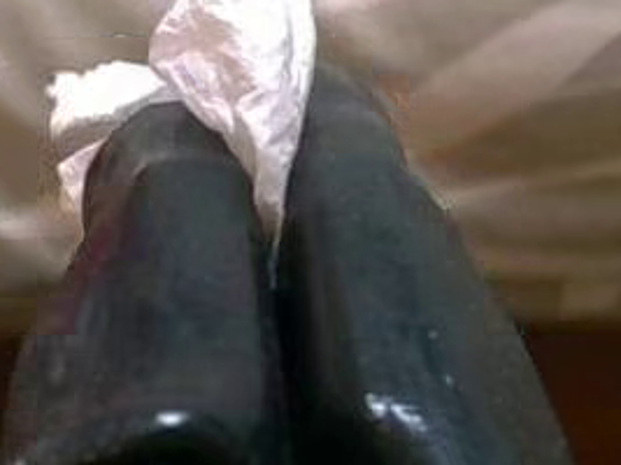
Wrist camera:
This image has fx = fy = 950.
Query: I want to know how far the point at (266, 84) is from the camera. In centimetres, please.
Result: 7.6 cm.
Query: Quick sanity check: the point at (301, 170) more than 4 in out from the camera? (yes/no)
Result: No.
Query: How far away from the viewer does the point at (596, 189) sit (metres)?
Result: 0.267 m.
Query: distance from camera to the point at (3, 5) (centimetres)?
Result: 22.4 cm.
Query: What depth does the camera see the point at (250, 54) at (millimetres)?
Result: 78 mm.
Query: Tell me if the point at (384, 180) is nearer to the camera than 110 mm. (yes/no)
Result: Yes.
